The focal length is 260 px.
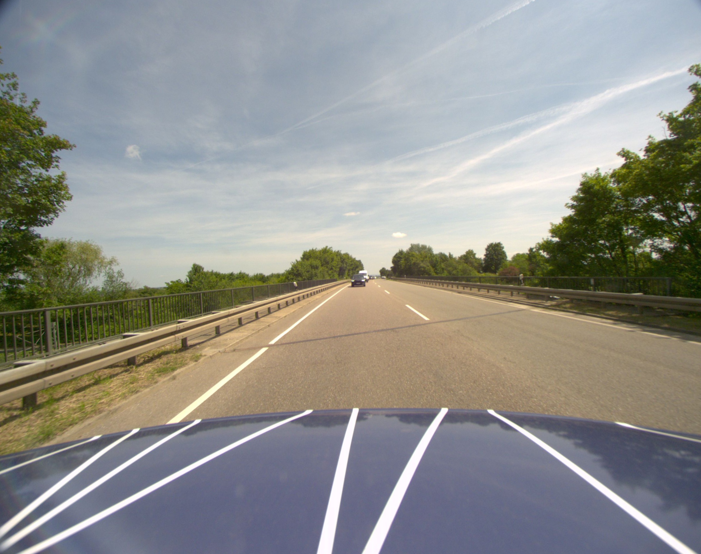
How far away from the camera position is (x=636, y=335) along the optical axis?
6764 mm

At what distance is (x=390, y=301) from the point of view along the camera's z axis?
16.8 metres

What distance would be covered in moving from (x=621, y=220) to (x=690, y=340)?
28.1 feet

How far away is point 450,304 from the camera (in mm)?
15016

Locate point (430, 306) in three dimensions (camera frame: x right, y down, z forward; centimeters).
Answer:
(437, 158, 1425)

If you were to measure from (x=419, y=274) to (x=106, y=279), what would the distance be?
53898 millimetres

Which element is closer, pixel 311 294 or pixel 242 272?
pixel 311 294

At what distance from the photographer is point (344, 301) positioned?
1654 cm

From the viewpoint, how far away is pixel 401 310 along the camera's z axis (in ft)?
42.1

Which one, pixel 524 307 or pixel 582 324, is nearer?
pixel 582 324

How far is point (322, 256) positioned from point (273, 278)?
2447 centimetres

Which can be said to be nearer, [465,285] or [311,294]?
[311,294]

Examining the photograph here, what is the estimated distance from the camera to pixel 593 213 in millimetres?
12388

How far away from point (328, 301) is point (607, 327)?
12.6 meters

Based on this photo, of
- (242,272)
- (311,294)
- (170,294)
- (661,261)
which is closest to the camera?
(661,261)

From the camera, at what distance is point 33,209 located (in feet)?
21.5

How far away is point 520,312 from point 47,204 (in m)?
15.8

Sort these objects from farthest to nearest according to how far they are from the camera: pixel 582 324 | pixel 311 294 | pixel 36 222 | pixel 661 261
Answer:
pixel 311 294
pixel 661 261
pixel 582 324
pixel 36 222

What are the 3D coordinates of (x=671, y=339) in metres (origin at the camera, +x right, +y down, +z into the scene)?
(7.58, 1.47, 6.05)

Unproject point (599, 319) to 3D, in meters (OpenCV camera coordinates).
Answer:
(8.06, 1.36, 8.33)

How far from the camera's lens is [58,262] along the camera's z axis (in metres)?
8.15

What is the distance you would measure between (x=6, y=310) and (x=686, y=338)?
16989mm

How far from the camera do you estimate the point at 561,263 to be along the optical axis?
1386cm
